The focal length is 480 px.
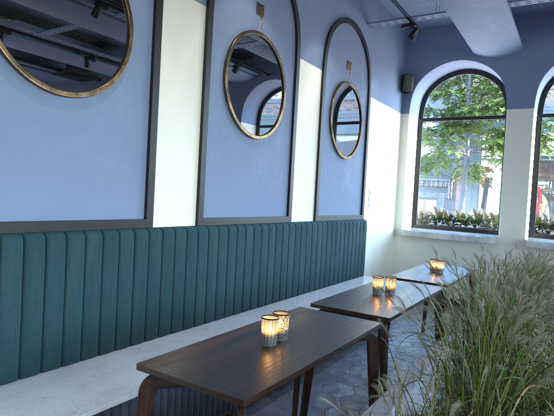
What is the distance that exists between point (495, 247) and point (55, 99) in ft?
18.8

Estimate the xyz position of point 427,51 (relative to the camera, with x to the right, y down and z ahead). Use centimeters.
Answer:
(215, -223, 686)

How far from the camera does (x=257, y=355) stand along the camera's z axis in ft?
6.31

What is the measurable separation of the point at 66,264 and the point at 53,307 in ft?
0.73

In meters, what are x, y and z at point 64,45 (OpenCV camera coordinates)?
(-1.09, -0.83, 2.45)

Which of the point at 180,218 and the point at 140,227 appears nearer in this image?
the point at 140,227

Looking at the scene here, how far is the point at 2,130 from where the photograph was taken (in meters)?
2.23

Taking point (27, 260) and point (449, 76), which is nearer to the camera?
point (27, 260)

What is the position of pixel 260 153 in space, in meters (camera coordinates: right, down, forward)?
(-0.14, -0.46, 4.02)

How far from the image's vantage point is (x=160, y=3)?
296 cm

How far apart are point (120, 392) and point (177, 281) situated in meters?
1.02

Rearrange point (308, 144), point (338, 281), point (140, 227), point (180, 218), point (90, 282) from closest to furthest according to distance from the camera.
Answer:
point (90, 282)
point (140, 227)
point (180, 218)
point (308, 144)
point (338, 281)

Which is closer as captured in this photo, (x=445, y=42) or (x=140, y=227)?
(x=140, y=227)

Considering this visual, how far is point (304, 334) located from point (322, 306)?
0.63 metres

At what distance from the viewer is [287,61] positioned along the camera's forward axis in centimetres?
429

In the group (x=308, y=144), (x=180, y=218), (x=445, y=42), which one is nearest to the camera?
(x=180, y=218)

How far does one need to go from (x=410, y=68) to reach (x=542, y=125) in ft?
6.42

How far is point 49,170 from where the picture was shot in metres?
2.43

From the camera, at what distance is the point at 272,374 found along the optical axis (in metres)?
1.73

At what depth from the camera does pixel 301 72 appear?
4.51m

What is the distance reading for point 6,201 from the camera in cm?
226

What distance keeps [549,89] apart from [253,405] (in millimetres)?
5821

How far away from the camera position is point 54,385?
2.26m
